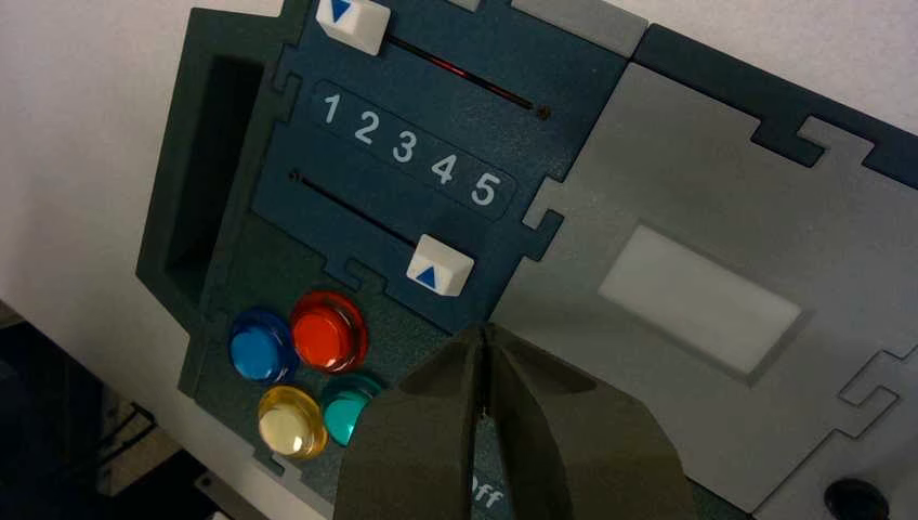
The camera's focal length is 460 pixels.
**Determine the physical width of the bottom slider at [440, 267]. Roughly is fine. Tell me briefly.**
Edge to edge, the bottom slider at [440, 267] spans 2cm.

**Estimate depth: the top slider at [351, 23]. Roughly is fine. Answer in a sentence.**
The distance between the camera and the top slider at [351, 23] comes out to 13cm.

